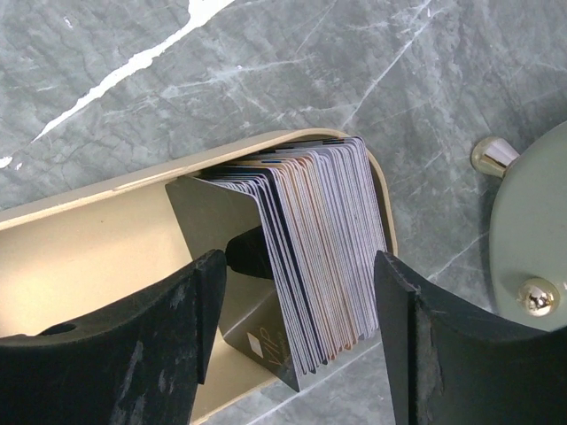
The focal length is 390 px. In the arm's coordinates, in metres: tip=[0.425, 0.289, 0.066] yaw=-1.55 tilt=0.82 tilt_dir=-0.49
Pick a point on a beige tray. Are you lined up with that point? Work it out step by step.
Beige tray: pixel (45, 260)
Going straight down, the gripper lands at: (299, 258)
Offset right in the image ~ -0.090 m
Offset up in the image ~ -0.003 m
Image right, in the arm's axes = (cos(yaw), sin(yaw)) = (cos(-1.55), sin(-1.55)) = (0.021, -1.000)
Image up, in the arm's axes = (-sin(yaw), cos(yaw)) = (1.000, 0.021)
Move = offset right * image right + offset up * image up = -0.090 * (0.021, -1.000) + (-0.003) * (1.000, 0.021) = (-0.005, 0.090) m
New position = tip + move = (0.425, 0.289) + (-0.005, 0.090) = (0.420, 0.379) m
Distance to move = sqrt((-0.005)**2 + 0.090**2) = 0.090 m
Lined up (within 0.02 m)? 0.090 >= 0.02, so no
